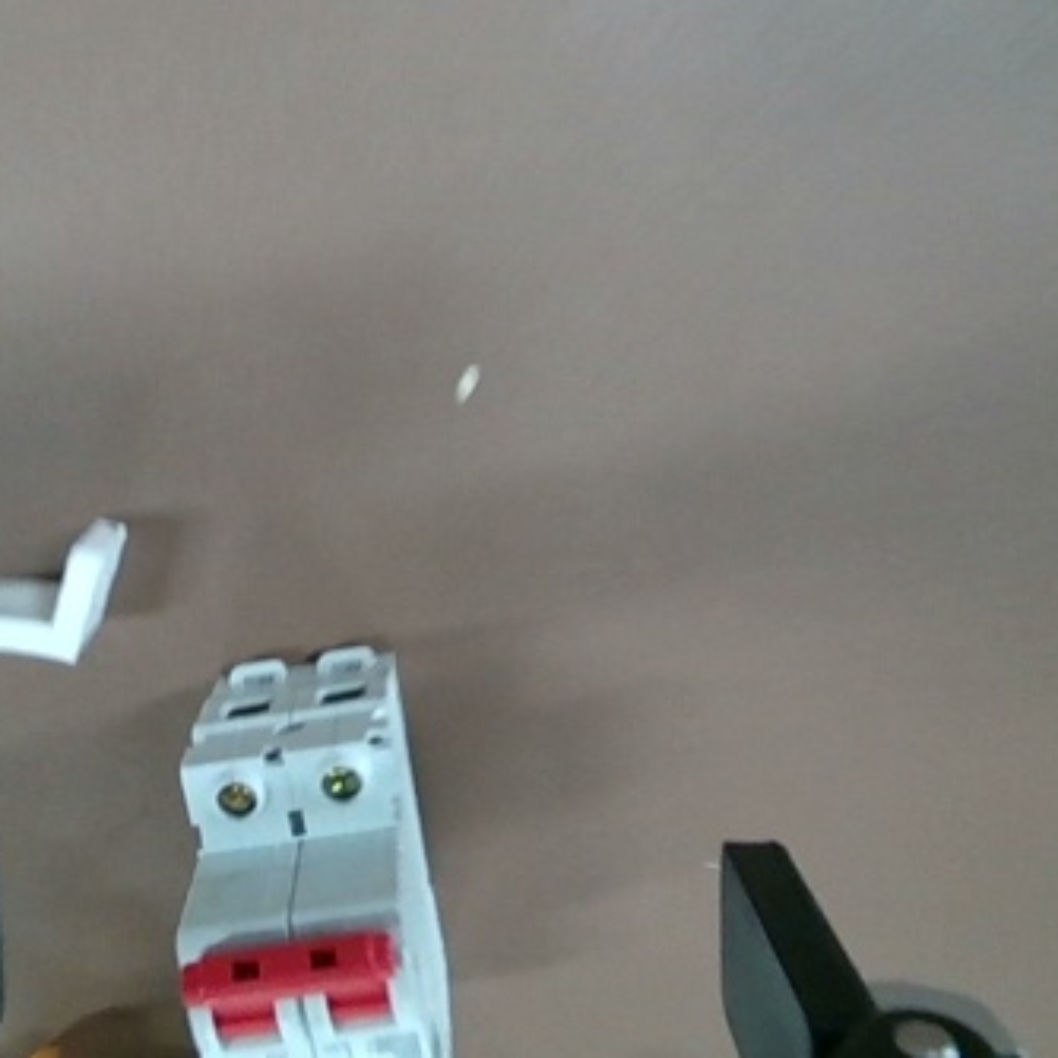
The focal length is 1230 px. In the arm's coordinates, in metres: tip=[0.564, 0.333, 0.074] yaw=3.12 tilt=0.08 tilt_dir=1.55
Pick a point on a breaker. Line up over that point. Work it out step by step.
Breaker: at (315, 929)
Going straight down, the gripper lands at: (375, 717)
Gap right in the image ≈ -0.009 m
Gap up in the image ≈ -0.021 m
Image right, in the arm's axes = (cos(yaw), sin(yaw)) = (cos(3.12), sin(3.12)) = (-1.000, 0.022)
Image up, in the arm's axes = (-sin(yaw), cos(yaw)) = (-0.022, -1.000)
Move = gap right * image right + gap up * image up = -0.009 * (-1.000, 0.022) + (-0.021) * (-0.022, -1.000) = (0.009, 0.021) m
New position = tip + move = (0.564, 0.333) + (0.009, 0.021) = (0.573, 0.354) m
Distance to move = sqrt(0.009^2 + 0.021^2) = 0.023 m
Lined up before the move (within 0.02 m)? 0.023 >= 0.02, so no
